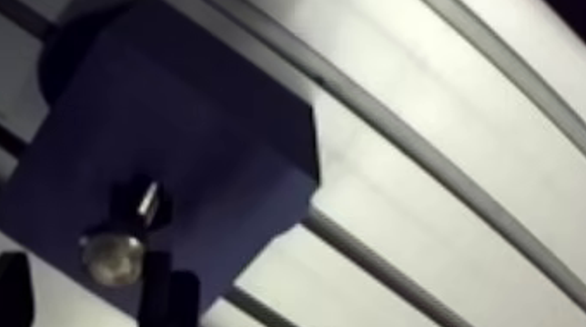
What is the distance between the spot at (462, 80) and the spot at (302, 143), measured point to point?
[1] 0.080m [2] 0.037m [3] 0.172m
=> [1] 0.080m
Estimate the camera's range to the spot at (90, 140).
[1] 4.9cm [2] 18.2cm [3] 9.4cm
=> [2] 18.2cm
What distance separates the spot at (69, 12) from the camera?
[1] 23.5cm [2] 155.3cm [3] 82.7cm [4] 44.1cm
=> [1] 23.5cm
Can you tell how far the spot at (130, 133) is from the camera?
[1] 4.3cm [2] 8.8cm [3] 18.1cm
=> [3] 18.1cm
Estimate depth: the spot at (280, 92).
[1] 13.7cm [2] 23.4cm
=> [2] 23.4cm
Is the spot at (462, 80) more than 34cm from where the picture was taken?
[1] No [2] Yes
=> [1] No
